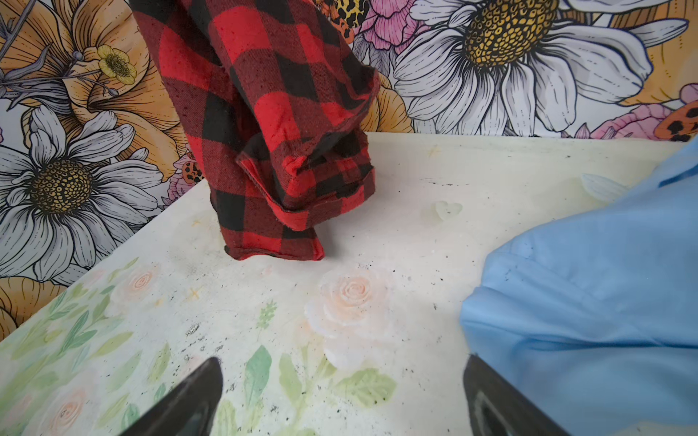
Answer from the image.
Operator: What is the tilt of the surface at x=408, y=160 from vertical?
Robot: about 90 deg
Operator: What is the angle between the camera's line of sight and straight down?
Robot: about 49 deg
